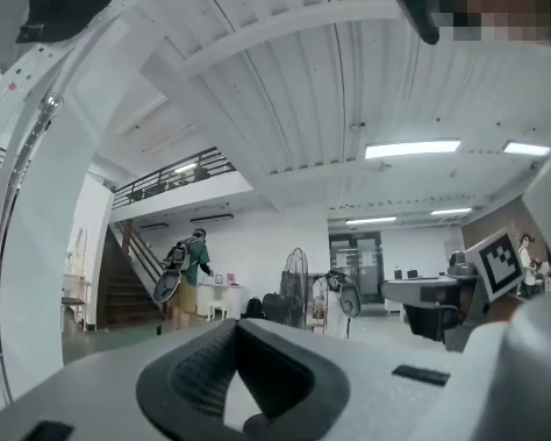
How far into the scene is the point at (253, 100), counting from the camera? 62.3 inches or so.
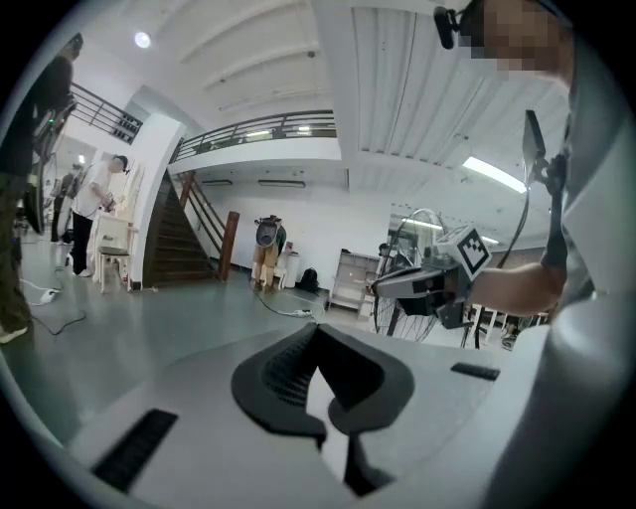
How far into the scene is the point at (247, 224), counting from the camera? 151.4 inches or so.
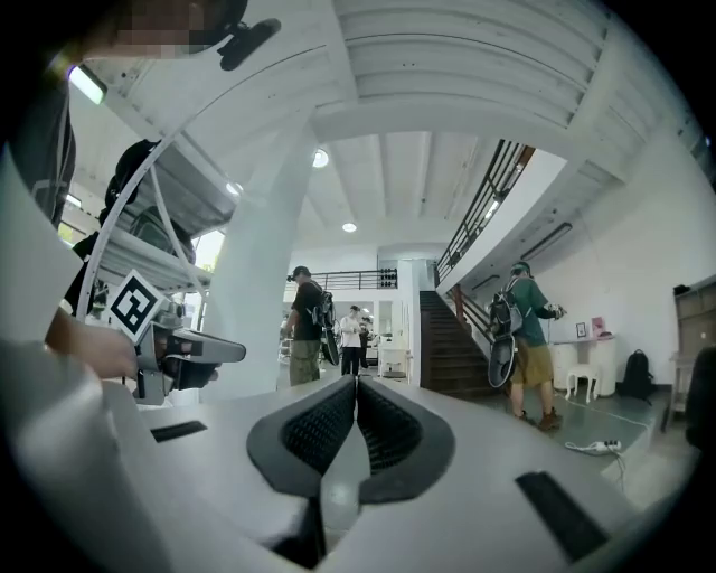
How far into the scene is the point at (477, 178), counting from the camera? 173.9 inches or so.
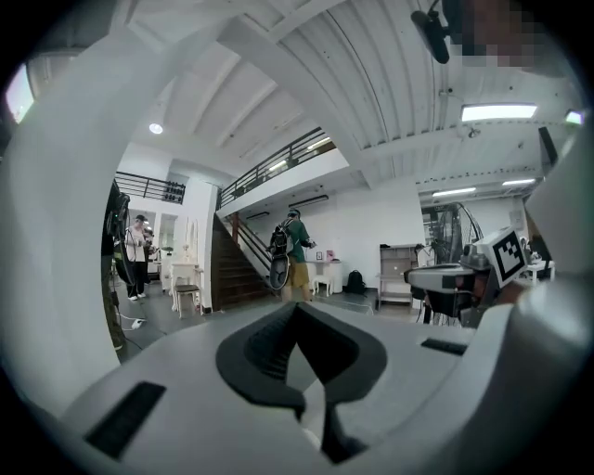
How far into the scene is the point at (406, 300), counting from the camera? 90.2 inches or so.
